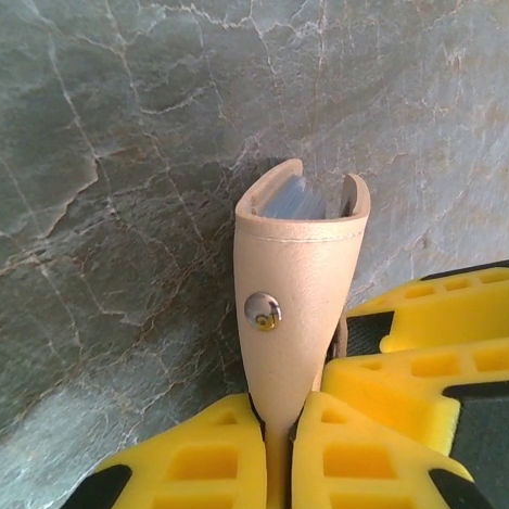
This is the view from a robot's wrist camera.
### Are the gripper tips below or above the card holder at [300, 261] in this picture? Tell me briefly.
In the picture, the gripper tips are below the card holder at [300, 261].

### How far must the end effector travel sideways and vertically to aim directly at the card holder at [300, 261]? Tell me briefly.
Shift 0.4 cm right and 4.0 cm up.

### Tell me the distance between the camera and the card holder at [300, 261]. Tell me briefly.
7.3 cm or so.

